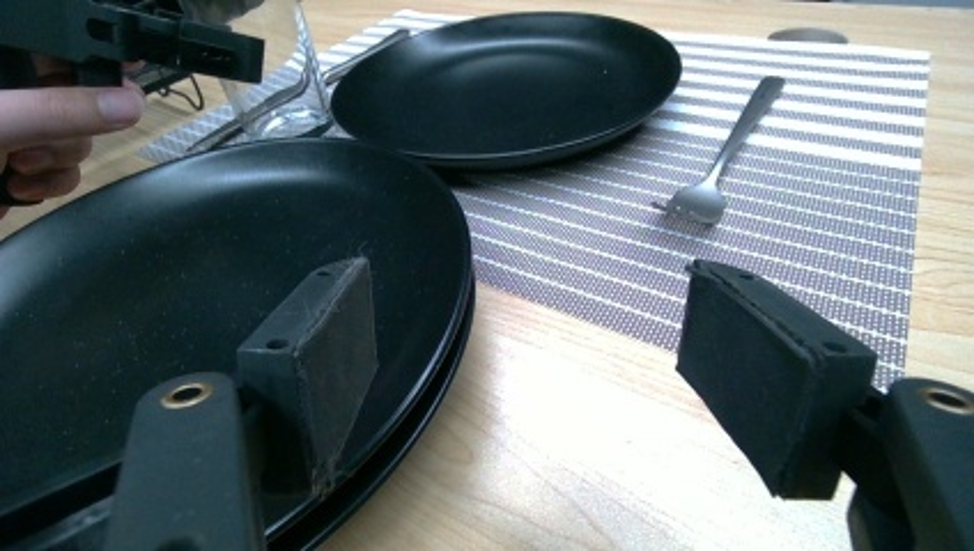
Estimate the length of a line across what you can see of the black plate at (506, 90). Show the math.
Real size ≈ 20.2 cm
Edges: (334, 113), (680, 69)
Size in pixels = √((680 − 334)² + (113 − 69)²) = 349 px
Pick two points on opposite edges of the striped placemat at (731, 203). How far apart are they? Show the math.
Real size ≈ 20.1 cm
Edges: (470, 181), (914, 220)
Size in pixels = √((914 − 470)² + (220 − 181)²) = 446 px
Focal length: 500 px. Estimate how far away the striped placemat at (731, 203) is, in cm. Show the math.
Distance from the camera = focal length × real size ÷ size in pixels = 500 × 20.1 ÷ 446 = 22.5 cm
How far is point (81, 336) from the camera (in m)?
0.20
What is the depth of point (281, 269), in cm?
21.0
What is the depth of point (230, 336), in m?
0.19
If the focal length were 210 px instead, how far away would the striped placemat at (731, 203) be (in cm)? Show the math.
Distance from the camera = focal length × real size ÷ size in pixels = 210 × 20.1 ÷ 446 = 9.5 cm
